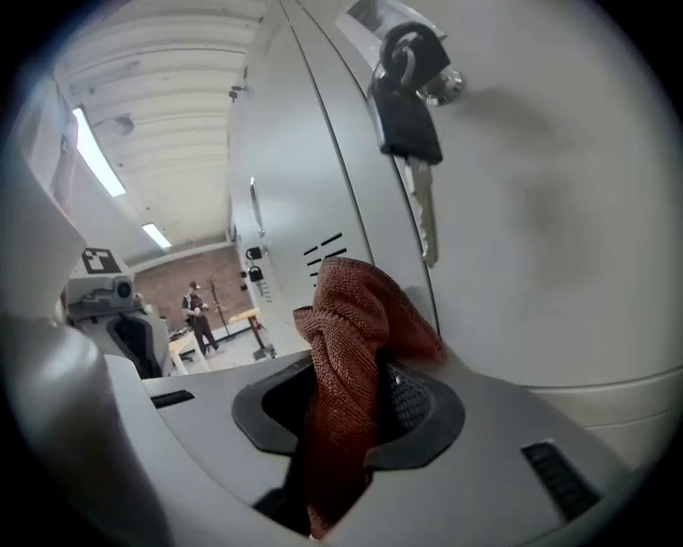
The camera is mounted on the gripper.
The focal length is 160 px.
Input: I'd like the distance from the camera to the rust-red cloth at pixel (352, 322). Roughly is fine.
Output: Approximately 8 centimetres
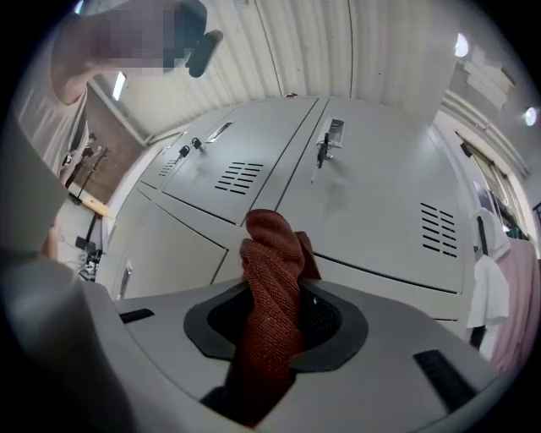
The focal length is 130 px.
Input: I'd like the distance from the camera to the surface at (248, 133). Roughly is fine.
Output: Approximately 25 centimetres
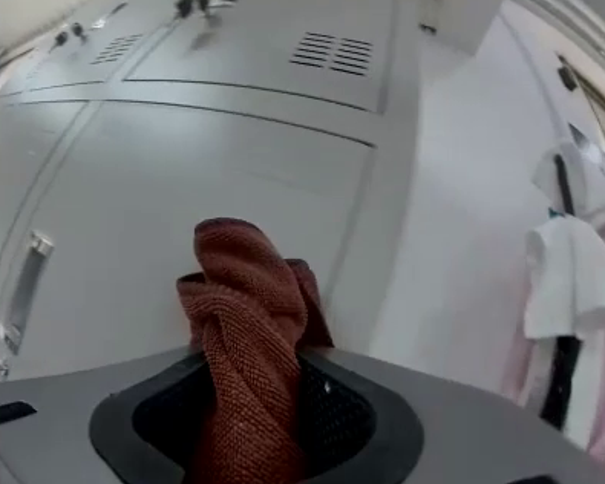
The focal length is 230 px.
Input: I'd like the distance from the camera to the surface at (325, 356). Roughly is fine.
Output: Approximately 9 centimetres
